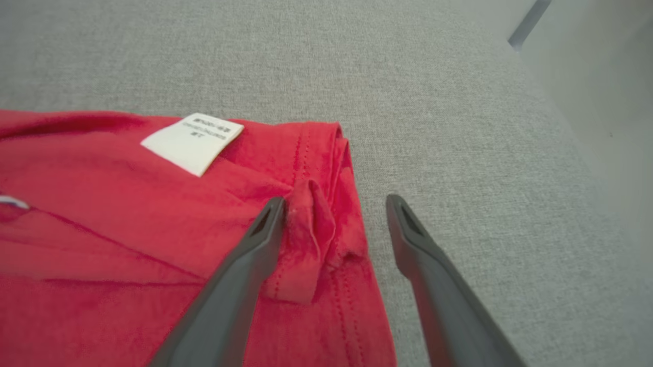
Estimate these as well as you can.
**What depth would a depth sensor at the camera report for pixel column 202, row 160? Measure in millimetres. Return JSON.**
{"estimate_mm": 100}

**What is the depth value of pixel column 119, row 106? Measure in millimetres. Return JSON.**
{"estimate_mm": 129}

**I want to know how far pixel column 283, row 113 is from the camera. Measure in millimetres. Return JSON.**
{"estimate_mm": 141}

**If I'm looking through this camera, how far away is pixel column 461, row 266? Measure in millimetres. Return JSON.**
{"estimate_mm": 117}

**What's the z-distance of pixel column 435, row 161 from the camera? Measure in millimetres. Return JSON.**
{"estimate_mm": 143}

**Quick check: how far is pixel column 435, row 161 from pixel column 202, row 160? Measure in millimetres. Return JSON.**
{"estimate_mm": 120}

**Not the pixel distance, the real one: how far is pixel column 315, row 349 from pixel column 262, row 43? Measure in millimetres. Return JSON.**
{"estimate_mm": 177}

